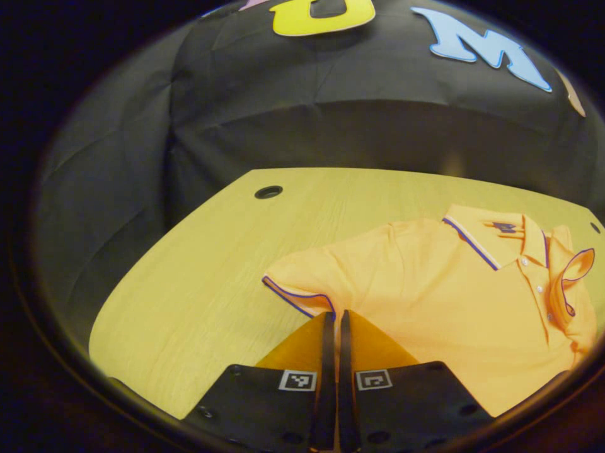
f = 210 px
The range from the camera to the spot at pixel 255,89 is 467 mm.
Of the wooden table @ 197,277 and the spot at pixel 264,192, the one with the larger depth is the spot at pixel 264,192.
In this image, the depth of the spot at pixel 261,197 is roughly 387 mm.
The photo places the spot at pixel 347,91 at a depth of 385 mm.
Between the wooden table @ 197,277 and the spot at pixel 264,192, the distance is 239 mm.
From the camera's viewpoint, the farther of the spot at pixel 389,163 and the spot at pixel 355,368 is the spot at pixel 389,163.
The straight-line distance between the spot at pixel 255,89 and the spot at pixel 474,319 is 738 mm.
